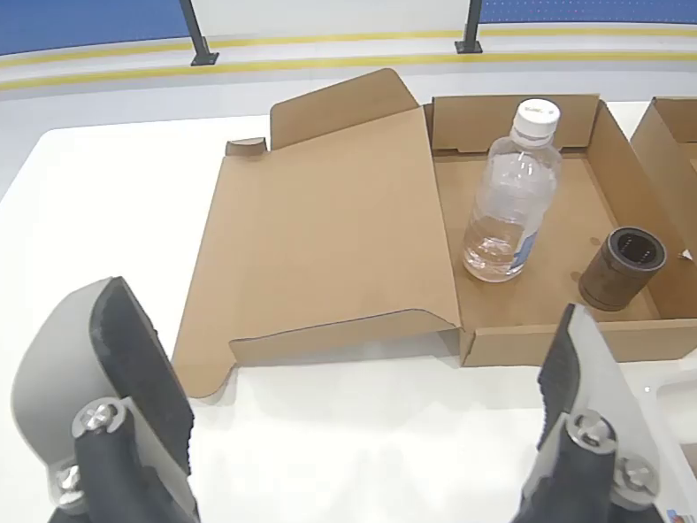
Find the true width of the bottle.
roughly 5.7 cm
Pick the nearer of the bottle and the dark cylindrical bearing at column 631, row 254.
the bottle
